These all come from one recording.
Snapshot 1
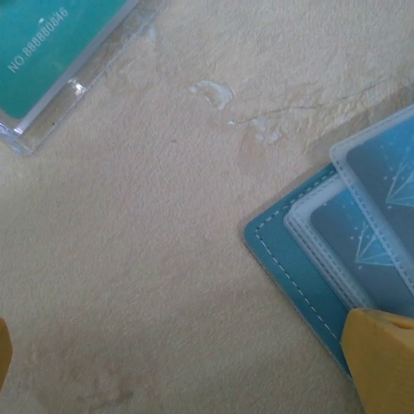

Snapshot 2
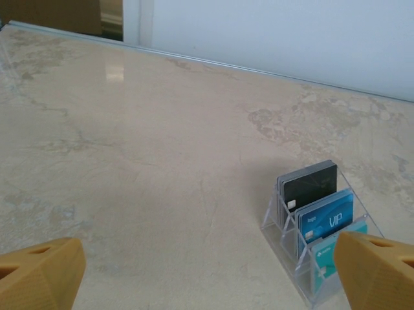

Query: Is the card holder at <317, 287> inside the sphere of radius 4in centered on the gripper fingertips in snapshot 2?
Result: No
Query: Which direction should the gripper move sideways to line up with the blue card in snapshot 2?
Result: Right
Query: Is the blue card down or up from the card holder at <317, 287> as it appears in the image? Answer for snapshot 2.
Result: Up
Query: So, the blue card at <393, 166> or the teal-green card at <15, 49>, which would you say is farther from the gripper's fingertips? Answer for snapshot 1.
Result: The teal-green card
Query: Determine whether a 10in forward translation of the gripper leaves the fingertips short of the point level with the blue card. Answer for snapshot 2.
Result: No
